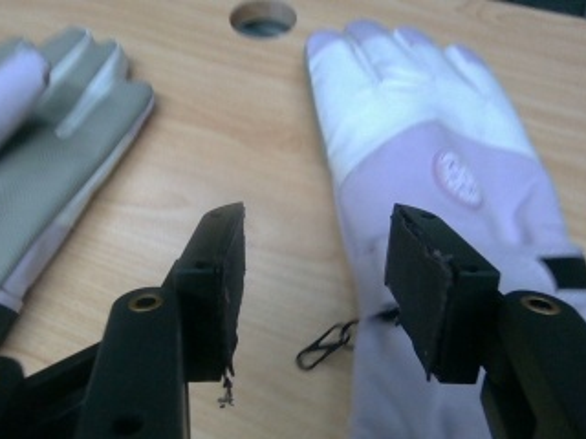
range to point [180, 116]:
9.6 inches
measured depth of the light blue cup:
Can't see any light blue cup
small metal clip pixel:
[326, 344]
